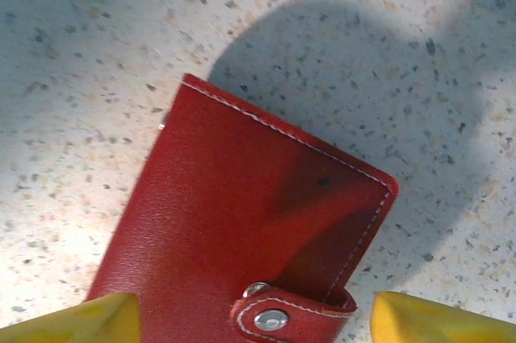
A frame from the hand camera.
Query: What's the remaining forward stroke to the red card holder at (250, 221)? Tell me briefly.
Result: The gripper's remaining advance to be level with the red card holder at (250, 221) is 0.9in.
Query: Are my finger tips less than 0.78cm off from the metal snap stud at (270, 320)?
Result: Nope
